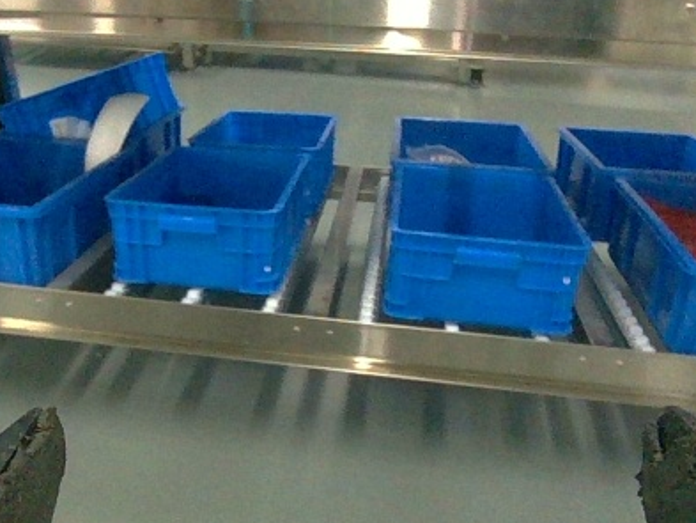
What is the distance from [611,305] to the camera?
135.2 centimetres

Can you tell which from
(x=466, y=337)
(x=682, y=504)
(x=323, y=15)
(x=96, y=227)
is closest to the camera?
(x=682, y=504)

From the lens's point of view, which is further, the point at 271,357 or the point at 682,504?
the point at 271,357

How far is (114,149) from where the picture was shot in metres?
1.504

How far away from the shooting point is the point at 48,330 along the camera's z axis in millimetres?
1219

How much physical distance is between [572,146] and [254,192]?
0.775 metres

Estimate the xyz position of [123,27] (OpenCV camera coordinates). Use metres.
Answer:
(-0.301, -0.314, 0.933)

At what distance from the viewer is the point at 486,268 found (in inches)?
46.60

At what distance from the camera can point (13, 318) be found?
48.32 inches

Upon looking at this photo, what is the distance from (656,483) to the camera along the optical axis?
3.81 inches

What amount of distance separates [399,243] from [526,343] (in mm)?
260

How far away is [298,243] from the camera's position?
4.855 feet

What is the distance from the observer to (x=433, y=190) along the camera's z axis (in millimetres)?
1557

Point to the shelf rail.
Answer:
[409, 348]

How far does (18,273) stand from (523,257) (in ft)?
2.846

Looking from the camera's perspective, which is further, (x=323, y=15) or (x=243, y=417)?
(x=243, y=417)

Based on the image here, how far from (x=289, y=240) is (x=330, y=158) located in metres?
0.521

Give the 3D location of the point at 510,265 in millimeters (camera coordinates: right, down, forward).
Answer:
(260, 6, 1174)
